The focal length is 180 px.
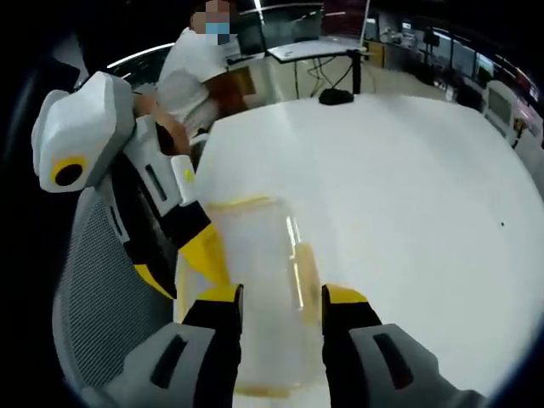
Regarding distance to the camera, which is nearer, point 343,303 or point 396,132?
point 343,303

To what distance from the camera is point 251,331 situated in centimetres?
16.2

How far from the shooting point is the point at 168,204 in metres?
0.10

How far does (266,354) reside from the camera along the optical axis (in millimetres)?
144

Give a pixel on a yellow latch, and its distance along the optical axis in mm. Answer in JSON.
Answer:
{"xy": [302, 273], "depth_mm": 191}

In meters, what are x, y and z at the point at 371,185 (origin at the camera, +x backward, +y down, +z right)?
(-0.238, -0.030, 0.134)

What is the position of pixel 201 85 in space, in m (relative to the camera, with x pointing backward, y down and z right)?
(-0.561, -0.492, -0.313)

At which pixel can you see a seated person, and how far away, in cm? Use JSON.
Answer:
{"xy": [201, 63], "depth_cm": 48.0}

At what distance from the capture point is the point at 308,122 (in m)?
0.36

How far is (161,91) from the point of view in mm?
509

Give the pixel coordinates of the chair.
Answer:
[93,280]

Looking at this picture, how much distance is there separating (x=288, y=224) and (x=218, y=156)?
226 millimetres

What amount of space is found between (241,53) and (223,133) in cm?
212.1

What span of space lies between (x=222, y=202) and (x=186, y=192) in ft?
0.60

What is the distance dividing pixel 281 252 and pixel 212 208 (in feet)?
0.45

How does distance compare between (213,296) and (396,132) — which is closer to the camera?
(213,296)

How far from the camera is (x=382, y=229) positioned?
19.9 cm

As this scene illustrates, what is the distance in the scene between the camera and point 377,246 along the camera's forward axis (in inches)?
7.38

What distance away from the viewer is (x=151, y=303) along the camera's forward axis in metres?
0.19

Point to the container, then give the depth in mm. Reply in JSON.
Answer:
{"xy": [255, 263], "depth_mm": 209}
